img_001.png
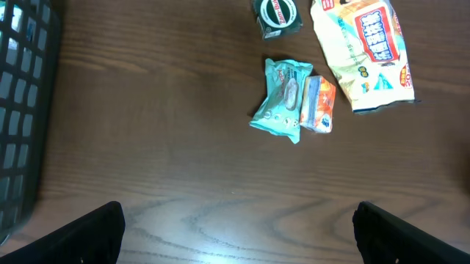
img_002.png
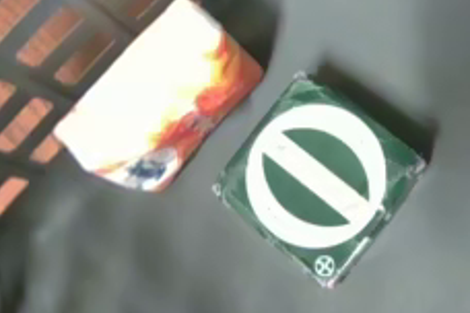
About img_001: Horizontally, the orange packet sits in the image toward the right.
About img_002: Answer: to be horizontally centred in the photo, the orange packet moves right.
